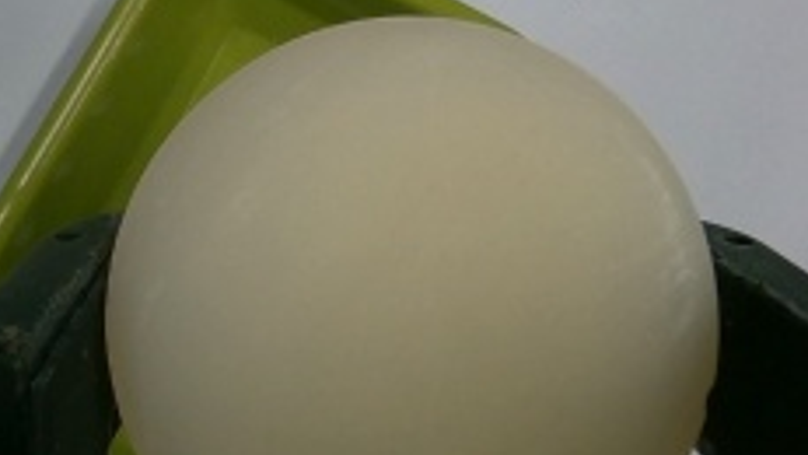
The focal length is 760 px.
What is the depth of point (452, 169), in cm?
7.3
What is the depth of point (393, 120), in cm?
7.4
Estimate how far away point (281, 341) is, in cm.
7.3
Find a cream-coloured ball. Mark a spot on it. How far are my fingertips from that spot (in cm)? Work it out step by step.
Where the fingertips would meet: at (390, 264), depth ~ 11.4 cm
Cream-coloured ball: at (414, 292), depth ~ 7.2 cm
Forward = object depth - fingertip depth = 7.2 - 11.4 = -4.2 cm
Right of the fingertips ~ -0.1 cm
Down from the fingertips ~ 0.0 cm
Total distance = sqrt(forward**2 + right**2 + down**2) = sqrt((-4.2)**2 + (-0.1)**2 + 0.0**2) = 4.2 cm
